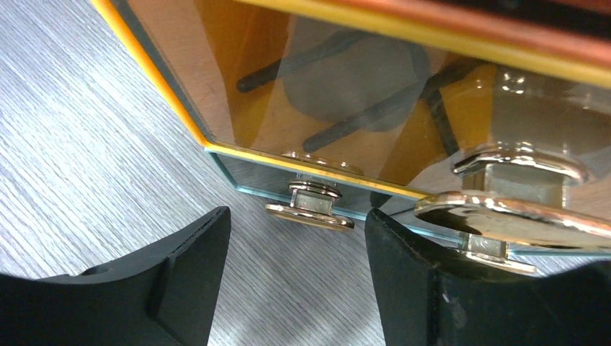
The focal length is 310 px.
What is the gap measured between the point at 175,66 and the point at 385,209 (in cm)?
10.3

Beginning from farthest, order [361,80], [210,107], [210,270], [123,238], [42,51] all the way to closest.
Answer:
1. [42,51]
2. [123,238]
3. [210,270]
4. [210,107]
5. [361,80]

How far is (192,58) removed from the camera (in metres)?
0.058

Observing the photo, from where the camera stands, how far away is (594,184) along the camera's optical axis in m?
0.067

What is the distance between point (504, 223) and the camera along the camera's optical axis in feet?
0.216

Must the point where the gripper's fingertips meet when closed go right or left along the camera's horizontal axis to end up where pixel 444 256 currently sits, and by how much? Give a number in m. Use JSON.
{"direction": "right", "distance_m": 0.042}

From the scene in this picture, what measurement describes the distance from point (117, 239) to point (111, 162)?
0.146ft

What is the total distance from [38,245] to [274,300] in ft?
0.424

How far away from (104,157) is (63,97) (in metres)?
0.048

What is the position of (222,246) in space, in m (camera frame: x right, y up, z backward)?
(-0.034, -0.030, -0.135)

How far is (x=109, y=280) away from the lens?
0.198 feet

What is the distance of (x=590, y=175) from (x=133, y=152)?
19.7 cm

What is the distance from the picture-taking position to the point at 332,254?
0.174m

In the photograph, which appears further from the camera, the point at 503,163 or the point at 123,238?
the point at 123,238

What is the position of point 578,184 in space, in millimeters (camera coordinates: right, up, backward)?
(58, -2, -65)

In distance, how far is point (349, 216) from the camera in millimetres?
173

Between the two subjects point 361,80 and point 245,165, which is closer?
point 361,80

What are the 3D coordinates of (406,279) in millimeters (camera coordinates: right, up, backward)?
(31, -30, -91)

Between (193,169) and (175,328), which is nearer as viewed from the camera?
(175,328)

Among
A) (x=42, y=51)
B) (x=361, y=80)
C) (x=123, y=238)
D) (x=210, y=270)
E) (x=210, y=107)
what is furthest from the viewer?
(x=42, y=51)

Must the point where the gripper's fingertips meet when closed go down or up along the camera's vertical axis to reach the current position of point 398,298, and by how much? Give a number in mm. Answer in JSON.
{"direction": "down", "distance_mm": 20}

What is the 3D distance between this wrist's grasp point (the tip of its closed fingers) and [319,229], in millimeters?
32

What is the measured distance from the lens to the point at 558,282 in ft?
0.135

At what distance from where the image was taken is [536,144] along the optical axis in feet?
0.194

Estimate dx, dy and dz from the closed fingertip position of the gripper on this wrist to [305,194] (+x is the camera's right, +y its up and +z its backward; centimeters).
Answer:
(0.4, 1.0, 1.8)

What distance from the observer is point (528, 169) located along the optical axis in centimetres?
6.3
